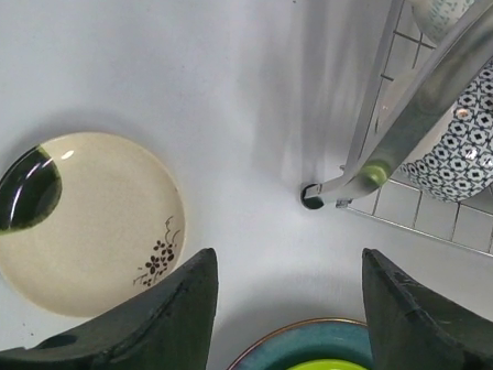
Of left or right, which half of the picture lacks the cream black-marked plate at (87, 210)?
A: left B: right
B: right

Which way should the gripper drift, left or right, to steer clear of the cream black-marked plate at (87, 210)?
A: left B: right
B: right

